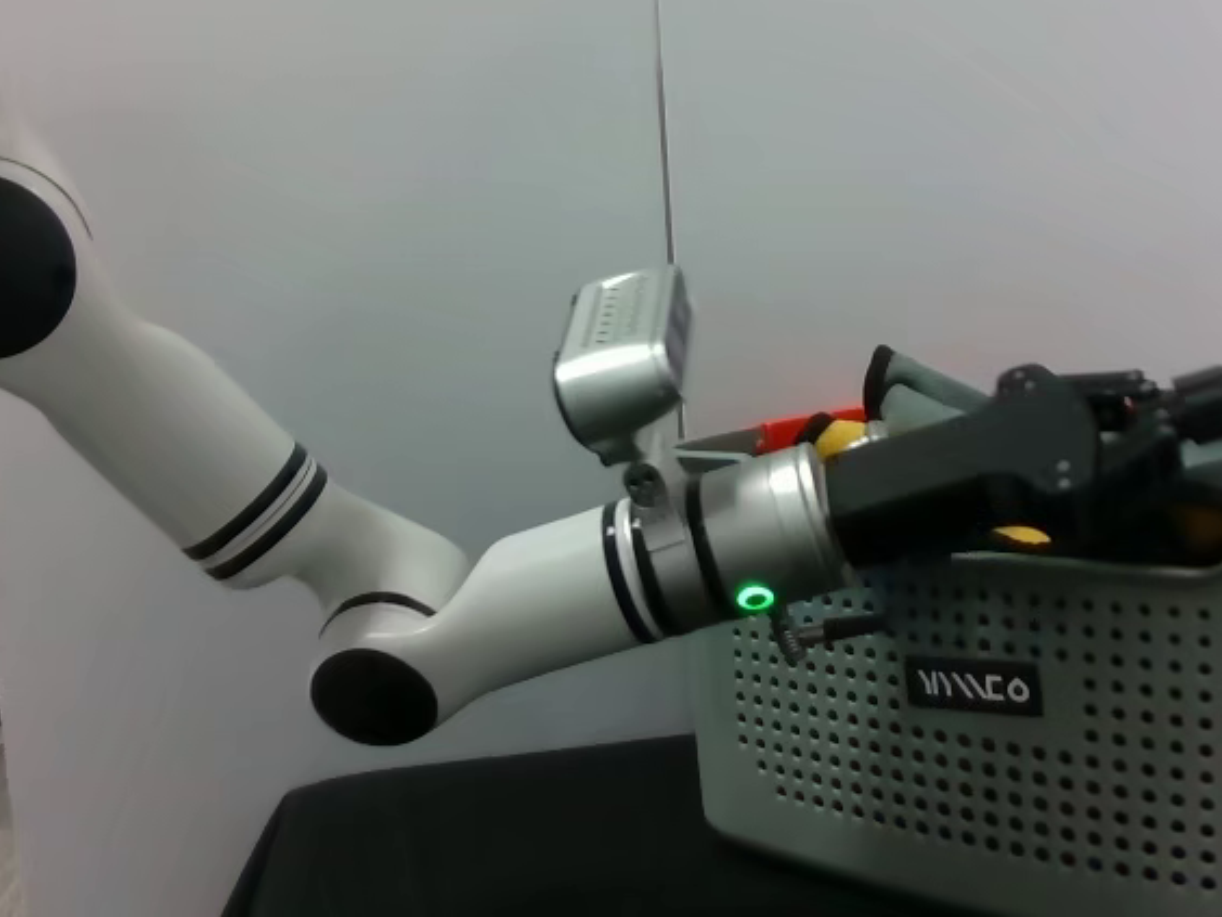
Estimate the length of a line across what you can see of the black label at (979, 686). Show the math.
True size ≈ 5.5 cm
Opposite edges: (907, 683), (1041, 690)
Apparent size = √((1041 − 907)² + (690 − 683)²) = 134 px
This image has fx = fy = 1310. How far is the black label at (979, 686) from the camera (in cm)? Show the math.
Depth = focal length × true size / apparent size = 1310 × 5.5 / 134 = 53.8 cm
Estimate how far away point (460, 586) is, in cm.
51.3
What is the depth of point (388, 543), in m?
0.516
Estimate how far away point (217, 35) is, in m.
0.712
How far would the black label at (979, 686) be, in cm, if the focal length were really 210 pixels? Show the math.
Depth = focal length × true size / apparent size = 210 × 5.5 / 134 = 8.6 cm
